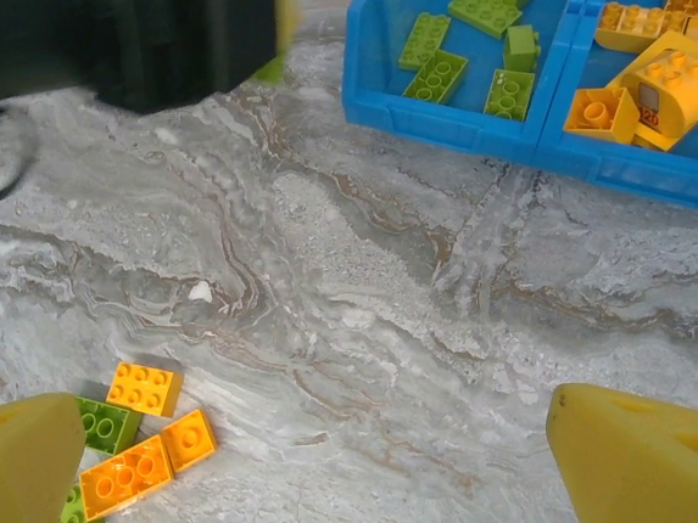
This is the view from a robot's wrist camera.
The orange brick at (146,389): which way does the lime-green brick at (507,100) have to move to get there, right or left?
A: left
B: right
A

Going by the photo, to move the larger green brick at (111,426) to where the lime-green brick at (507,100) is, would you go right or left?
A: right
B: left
A

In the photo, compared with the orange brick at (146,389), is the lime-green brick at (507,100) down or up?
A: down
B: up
B

